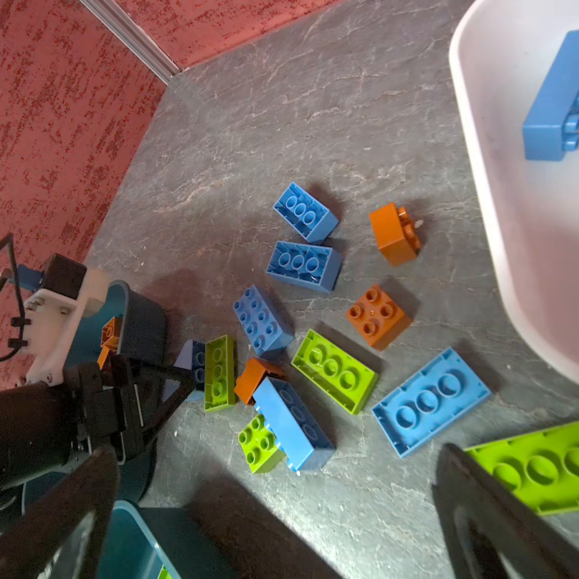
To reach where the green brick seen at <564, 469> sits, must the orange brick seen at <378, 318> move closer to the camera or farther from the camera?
Closer.
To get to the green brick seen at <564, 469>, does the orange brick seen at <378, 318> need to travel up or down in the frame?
Down.
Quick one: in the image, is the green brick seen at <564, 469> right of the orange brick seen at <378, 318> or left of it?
Right.
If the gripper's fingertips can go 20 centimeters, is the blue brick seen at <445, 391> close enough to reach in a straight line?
Yes.
